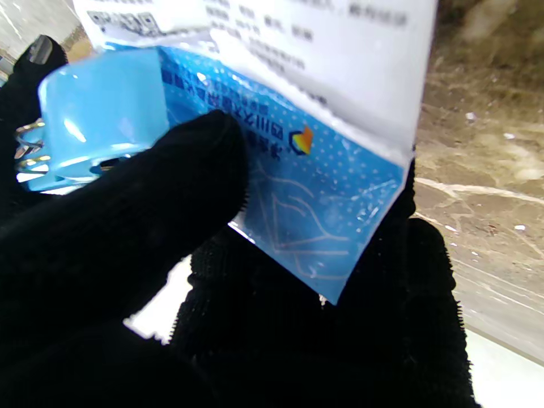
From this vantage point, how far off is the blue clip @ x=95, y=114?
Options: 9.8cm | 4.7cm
9.8cm
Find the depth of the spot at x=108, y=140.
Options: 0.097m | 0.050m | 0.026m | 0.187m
0.097m
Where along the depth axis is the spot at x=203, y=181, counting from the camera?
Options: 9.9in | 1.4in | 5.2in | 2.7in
2.7in
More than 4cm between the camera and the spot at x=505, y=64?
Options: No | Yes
Yes
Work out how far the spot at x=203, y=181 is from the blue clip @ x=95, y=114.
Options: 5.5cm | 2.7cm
5.5cm
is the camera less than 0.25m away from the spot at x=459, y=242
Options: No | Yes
Yes
